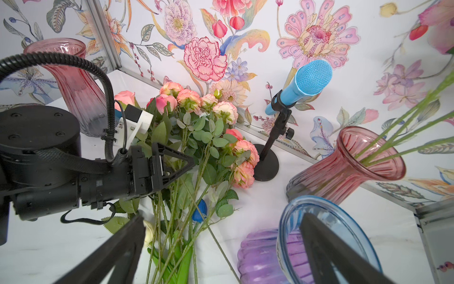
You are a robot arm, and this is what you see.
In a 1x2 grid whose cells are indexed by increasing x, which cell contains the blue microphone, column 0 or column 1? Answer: Column 1.
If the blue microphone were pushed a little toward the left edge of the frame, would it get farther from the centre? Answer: No.
